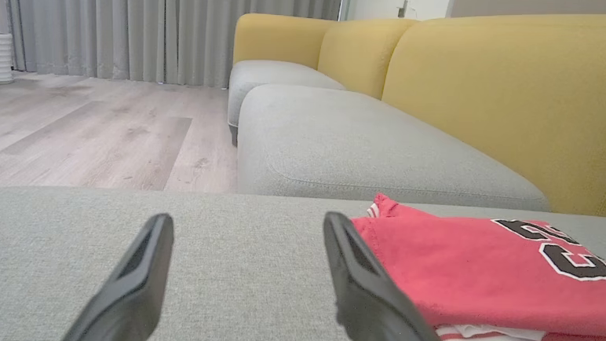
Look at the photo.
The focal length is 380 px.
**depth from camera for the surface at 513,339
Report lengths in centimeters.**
25.4

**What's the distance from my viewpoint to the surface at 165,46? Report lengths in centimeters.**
340.9

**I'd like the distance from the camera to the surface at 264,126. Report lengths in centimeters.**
97.2

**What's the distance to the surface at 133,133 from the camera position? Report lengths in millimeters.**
1880

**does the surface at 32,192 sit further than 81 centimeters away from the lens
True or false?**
false

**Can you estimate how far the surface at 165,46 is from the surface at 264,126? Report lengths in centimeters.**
288.2

